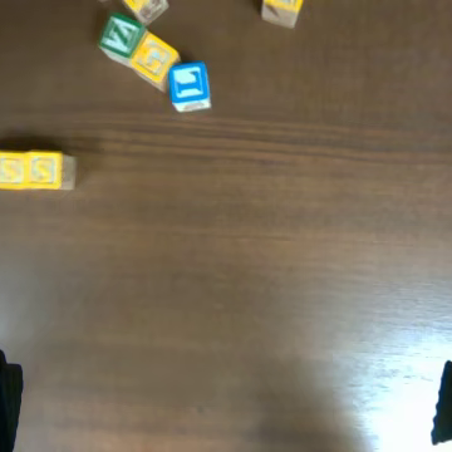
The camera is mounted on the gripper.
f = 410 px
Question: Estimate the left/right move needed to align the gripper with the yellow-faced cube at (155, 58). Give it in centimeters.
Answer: Maybe 4.6 cm left.

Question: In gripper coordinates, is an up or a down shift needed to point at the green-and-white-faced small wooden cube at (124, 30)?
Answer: Shift up.

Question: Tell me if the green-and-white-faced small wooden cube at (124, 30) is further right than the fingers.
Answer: no

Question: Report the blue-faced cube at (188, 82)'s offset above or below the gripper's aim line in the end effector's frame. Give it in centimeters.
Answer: You'd move 3.9 cm up.

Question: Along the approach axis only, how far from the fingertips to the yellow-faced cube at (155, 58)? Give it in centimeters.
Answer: About 28.8 cm.

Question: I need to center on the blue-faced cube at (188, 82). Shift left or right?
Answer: Left.

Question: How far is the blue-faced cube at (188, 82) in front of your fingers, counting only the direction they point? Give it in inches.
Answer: Close to 11.0 in.

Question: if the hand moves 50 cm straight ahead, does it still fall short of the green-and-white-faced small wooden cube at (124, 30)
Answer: no

